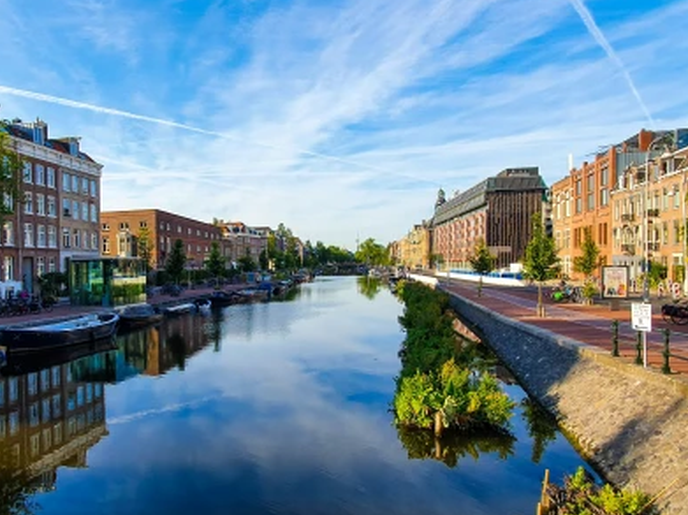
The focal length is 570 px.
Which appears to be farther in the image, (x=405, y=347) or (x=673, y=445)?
(x=405, y=347)

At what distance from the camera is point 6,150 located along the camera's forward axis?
1283 inches

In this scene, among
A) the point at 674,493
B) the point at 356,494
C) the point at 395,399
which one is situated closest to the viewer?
the point at 674,493

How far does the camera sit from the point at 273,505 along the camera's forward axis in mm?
11229

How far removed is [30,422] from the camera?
1641cm

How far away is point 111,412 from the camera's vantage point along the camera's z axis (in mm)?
18296

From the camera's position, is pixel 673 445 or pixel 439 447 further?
pixel 439 447

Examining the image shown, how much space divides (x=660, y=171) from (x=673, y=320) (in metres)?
29.8

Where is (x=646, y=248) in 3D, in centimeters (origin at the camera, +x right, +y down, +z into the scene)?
(2322, -60, 4878)

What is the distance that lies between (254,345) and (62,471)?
827 inches

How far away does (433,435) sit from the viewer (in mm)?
16040

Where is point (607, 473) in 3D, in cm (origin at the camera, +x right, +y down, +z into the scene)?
(514, 435, 1223)

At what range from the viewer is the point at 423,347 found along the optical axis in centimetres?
2237

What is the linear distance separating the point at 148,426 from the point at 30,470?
4.30 m

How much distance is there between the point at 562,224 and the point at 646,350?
58968 mm

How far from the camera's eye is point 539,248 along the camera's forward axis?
38.1 metres

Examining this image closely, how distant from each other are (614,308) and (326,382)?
61.4 feet

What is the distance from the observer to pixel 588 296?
3736 cm

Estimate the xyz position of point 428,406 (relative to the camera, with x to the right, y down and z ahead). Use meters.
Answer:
(2.23, 4.22, 16.37)

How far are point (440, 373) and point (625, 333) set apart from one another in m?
8.78

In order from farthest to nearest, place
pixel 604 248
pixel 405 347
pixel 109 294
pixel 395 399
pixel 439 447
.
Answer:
pixel 604 248, pixel 109 294, pixel 405 347, pixel 395 399, pixel 439 447

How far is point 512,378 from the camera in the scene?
2356 cm
